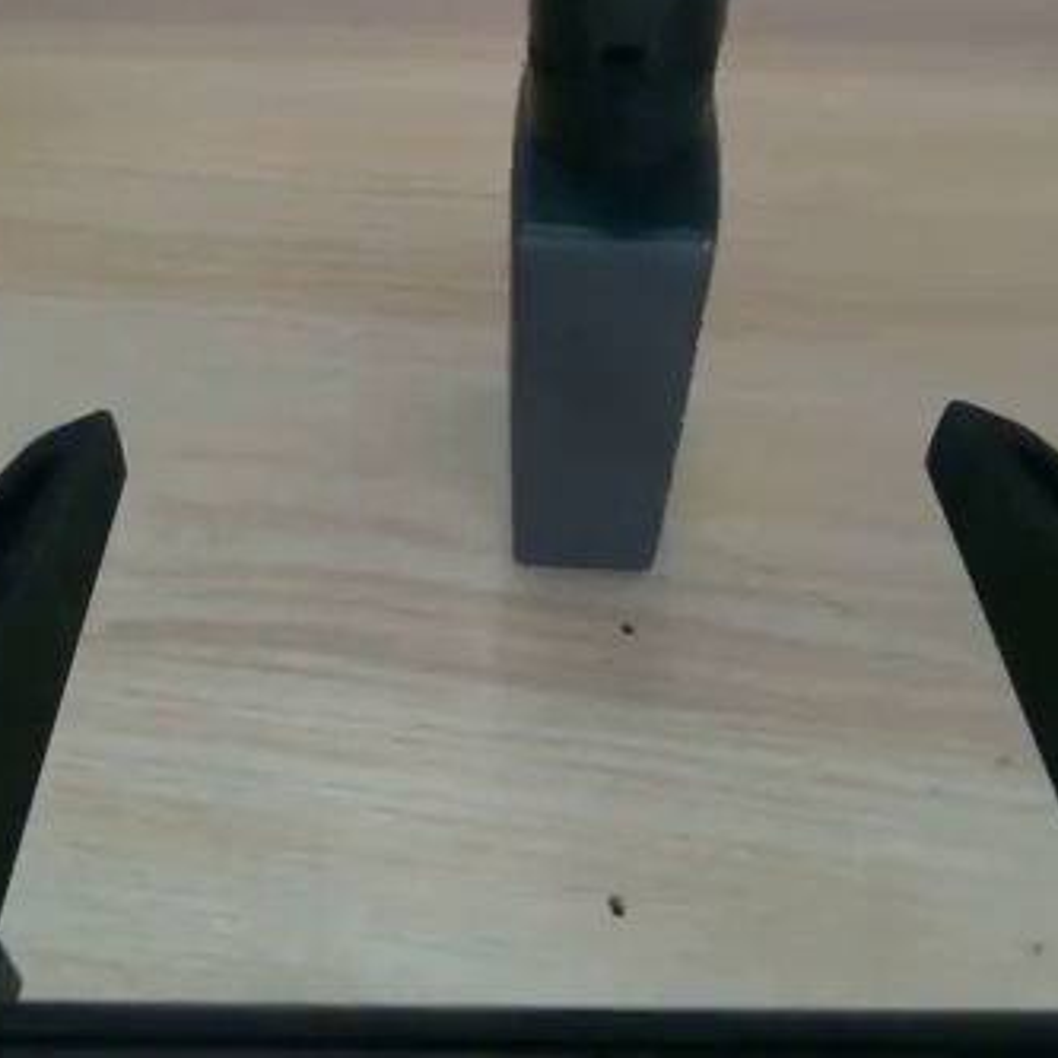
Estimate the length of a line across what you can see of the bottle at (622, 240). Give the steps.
True size ≈ 2.9 cm
Endpoints: (514, 233), (713, 246)
Size in the image = √((713 - 514)² + (246 - 233)²) = 199 px
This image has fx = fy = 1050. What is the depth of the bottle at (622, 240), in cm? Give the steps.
Distance from the camera = focal length × true size / size in the image = 1050 × 2.9 / 199 = 15.3 cm
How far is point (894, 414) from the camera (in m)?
0.270
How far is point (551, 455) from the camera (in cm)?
20.2
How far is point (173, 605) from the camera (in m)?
0.244
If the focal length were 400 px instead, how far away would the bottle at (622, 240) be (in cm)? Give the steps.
Distance from the camera = focal length × true size / size in the image = 400 × 2.9 / 199 = 5.8 cm
